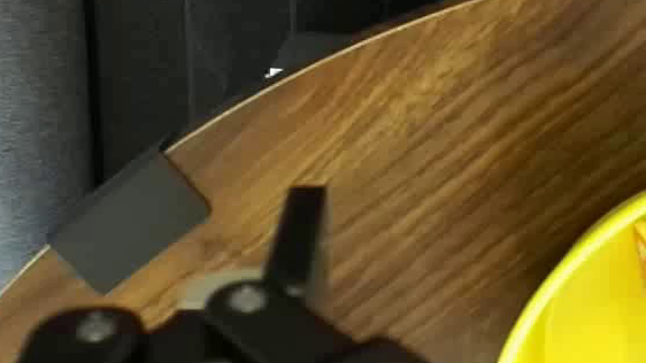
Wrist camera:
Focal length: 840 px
What's the distance from my viewpoint to the surface at (171,229)? A rough figure will do. Answer in a sentence.
Answer: The picture puts the surface at (171,229) at a depth of 29 centimeters.
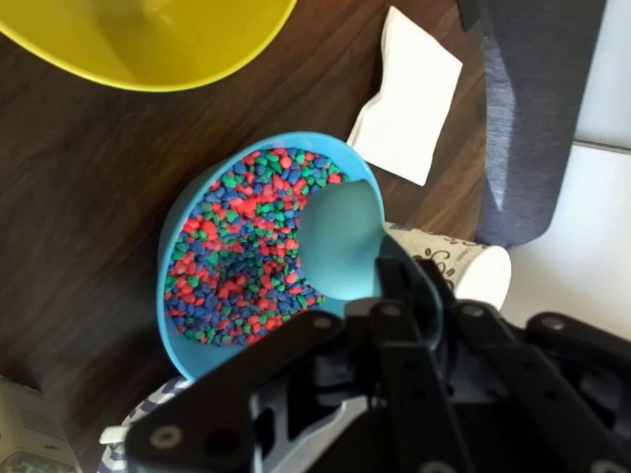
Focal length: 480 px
What's the distance from my viewpoint to the surface at (541,46)? A rough figure will do. Answer in a sentence.
Answer: The picture puts the surface at (541,46) at a depth of 129 centimeters.
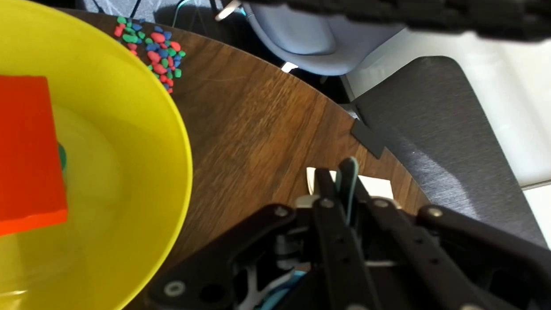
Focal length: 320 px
What's the distance from my viewpoint to the surface at (241,265)? A rough figure will do. Answer in a sentence.
Answer: The picture puts the surface at (241,265) at a depth of 10 centimeters.
